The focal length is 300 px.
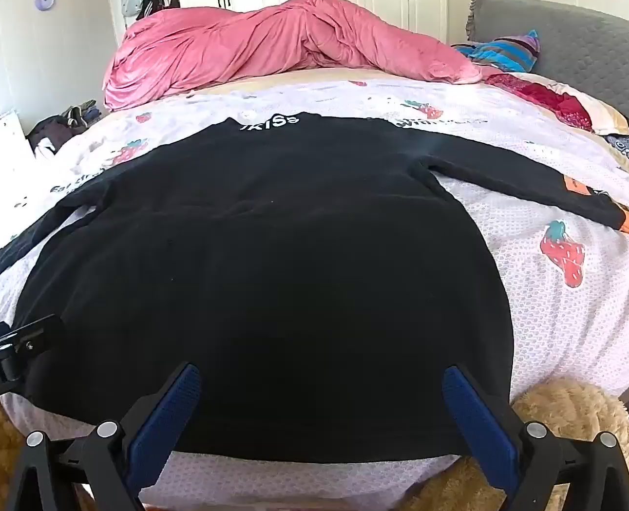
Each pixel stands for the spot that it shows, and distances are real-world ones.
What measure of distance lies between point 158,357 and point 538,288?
0.833 feet

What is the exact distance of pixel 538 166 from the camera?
0.313 metres

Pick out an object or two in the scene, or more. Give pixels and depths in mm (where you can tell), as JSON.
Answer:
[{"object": "pink duvet", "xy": [276, 42], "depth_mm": 1008}, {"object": "grey headboard", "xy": [617, 56]}, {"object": "fluffy tan blanket", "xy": [568, 417]}]

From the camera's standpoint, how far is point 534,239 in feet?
0.641

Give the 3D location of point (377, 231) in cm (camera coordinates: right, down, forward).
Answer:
(4.4, -1.7, 20.6)

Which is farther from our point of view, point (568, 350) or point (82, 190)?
point (82, 190)

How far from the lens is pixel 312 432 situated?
13.5 cm

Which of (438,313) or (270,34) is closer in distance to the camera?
(438,313)

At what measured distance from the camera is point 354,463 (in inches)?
5.18

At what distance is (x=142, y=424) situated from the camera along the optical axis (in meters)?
0.065

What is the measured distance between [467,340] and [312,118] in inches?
15.80

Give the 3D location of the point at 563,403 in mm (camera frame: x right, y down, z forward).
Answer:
(150, 84, 115)

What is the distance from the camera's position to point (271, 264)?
0.633ft

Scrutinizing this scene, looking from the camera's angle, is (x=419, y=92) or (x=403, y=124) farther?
(x=419, y=92)

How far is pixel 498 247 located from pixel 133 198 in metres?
0.372

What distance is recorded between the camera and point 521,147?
0.345 meters

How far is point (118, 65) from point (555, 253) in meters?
1.707

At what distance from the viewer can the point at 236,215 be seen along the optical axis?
0.240 meters
